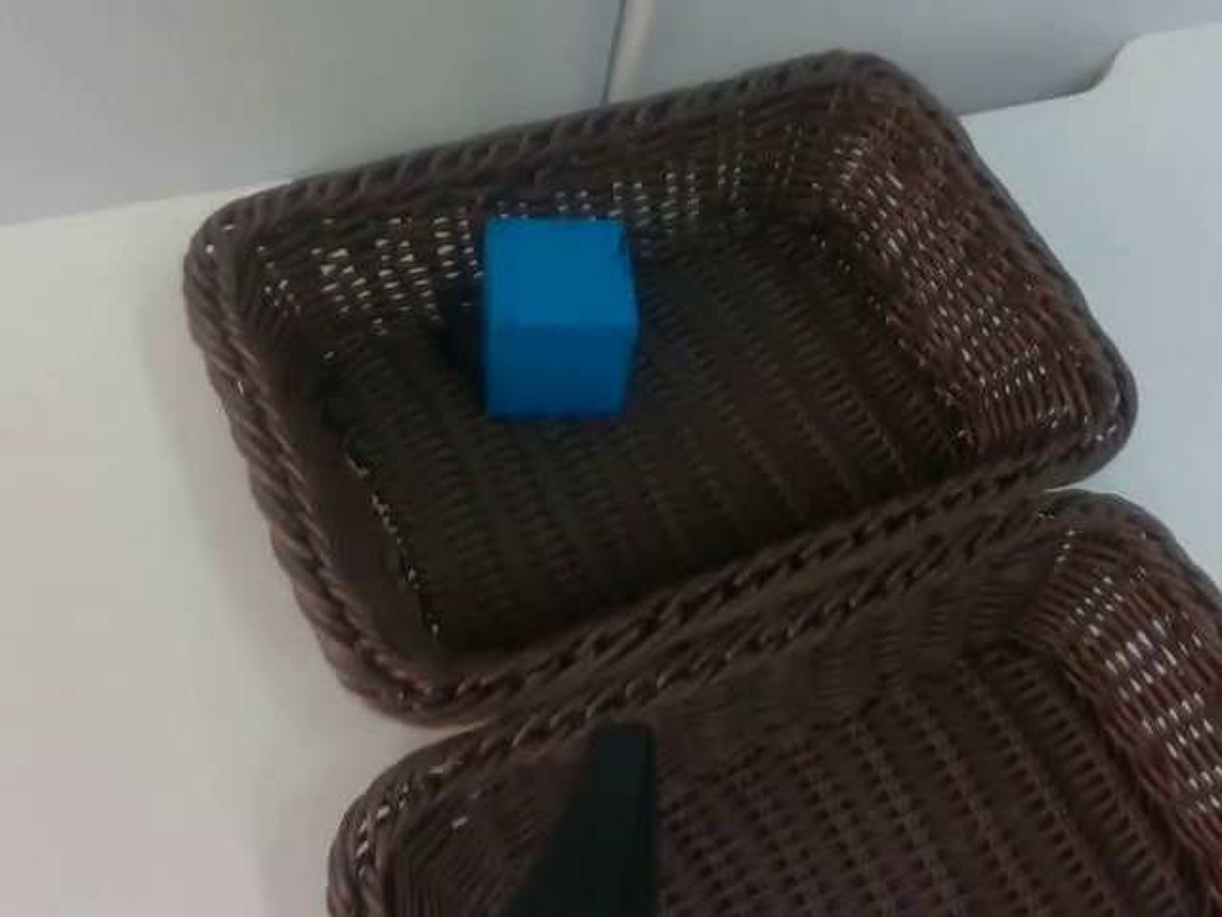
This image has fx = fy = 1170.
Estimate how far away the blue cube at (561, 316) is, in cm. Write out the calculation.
Real size ≈ 6.9 cm
Edges: (561, 218), (561, 413)
Apparent size = 413 - 218 = 195 px
Distance = focal length · real size / apparent size = 1170 · 6.9 / 195 = 41.4 cm
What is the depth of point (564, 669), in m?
0.34
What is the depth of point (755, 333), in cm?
46.5
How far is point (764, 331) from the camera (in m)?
0.47
